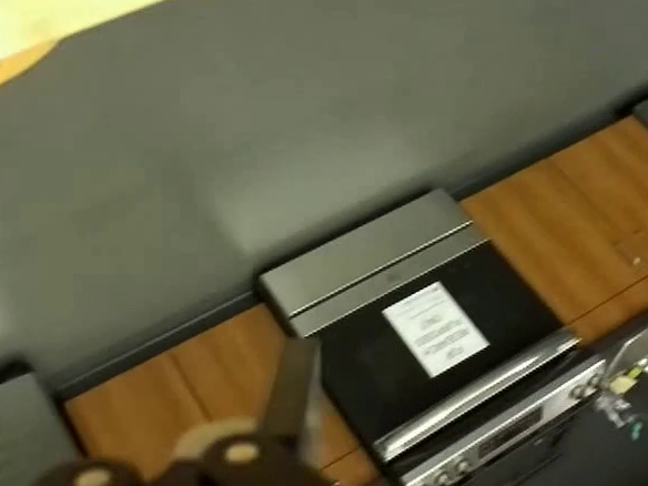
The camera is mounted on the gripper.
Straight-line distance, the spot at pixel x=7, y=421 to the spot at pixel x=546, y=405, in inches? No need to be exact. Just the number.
57
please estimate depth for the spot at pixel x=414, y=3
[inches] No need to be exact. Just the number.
79
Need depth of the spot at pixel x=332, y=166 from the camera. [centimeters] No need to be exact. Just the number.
229
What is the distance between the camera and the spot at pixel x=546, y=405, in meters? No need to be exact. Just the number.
2.27
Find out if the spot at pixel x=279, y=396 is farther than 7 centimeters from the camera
yep
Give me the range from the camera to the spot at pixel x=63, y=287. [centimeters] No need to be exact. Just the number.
210
